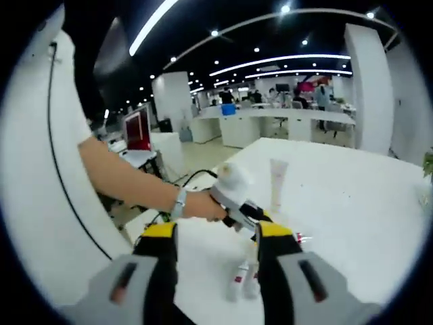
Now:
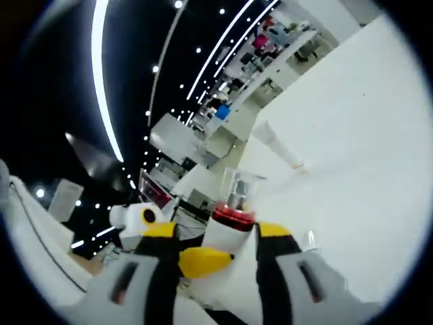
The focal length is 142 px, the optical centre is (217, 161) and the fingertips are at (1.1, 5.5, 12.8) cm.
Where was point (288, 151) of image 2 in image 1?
[280, 191]
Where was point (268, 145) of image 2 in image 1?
[274, 177]
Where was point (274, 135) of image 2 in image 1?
[284, 174]
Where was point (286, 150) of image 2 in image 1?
[280, 190]
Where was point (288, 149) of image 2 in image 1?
[281, 190]
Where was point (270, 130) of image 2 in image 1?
[284, 169]
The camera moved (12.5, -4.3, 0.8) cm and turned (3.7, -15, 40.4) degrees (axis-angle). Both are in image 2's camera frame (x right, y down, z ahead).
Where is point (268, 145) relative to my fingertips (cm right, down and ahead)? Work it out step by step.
Match in image 1: (274, 177)
Lens distortion: small
Without the rotation = (274, 177) rotated by (-3.7, 15, -40.4) degrees = (320, 127)
Disparity in x = 320 - 268 = 52 px
Pixels from centre = 320 - 217 = 103 px
Depth = (focal length * move right - pixels from centre * move ahead) / disparity = (142 * 12.5 - 103 * 0.8) / 52 = (1775 - 82.4) / 52 = 1692.6 / 52 = 32.5 cm
Right of the camera ~ 12.4 cm
Down from the camera ~ -3.8 cm
From the fingertips = (right, down, depth) - fingertips = (12.4, -3.8, 32.5) - (1.1, 5.5, 12.8) = (11.3, -9.3, 19.7) cm
If I closed now, would that point be between the fingertips? no
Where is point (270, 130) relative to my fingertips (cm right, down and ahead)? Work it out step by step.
Match in image 1: (284, 169)
Lens distortion: too large to triangulate
Estimated depth ~ 28.8 cm
Right of the camera ~ 11.5 cm
Down from the camera ~ -6.7 cm
From the fingertips = (right, down, depth) - fingertips = (11.5, -6.7, 28.8) - (1.1, 5.5, 12.8) = (10.4, -12.2, 16.0) cm
If I closed now, would that point be between the fingertips? no
